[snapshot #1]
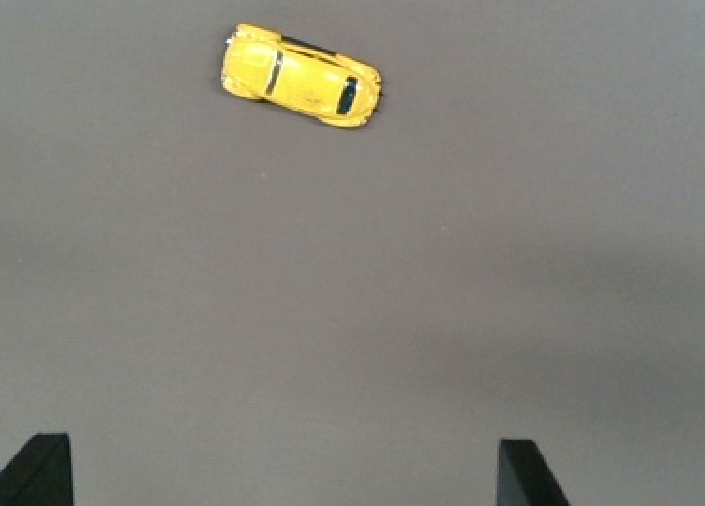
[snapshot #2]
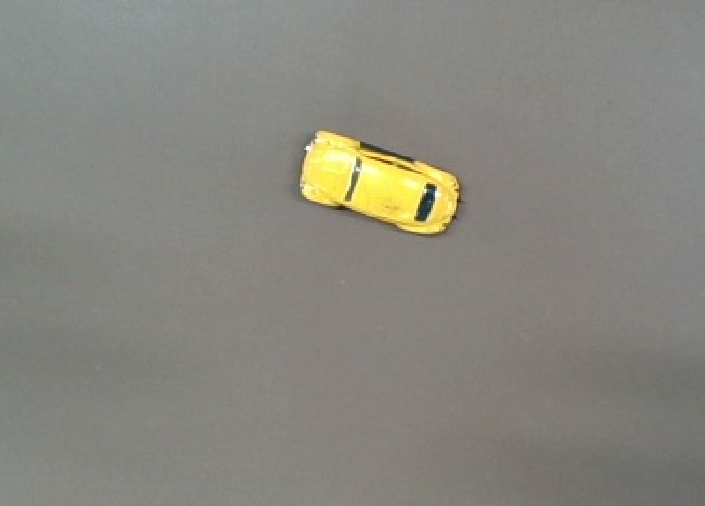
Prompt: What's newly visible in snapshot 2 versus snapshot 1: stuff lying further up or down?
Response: Up

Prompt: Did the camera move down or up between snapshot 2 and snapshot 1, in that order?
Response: Down

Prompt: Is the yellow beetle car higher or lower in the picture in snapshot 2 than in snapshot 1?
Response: Lower

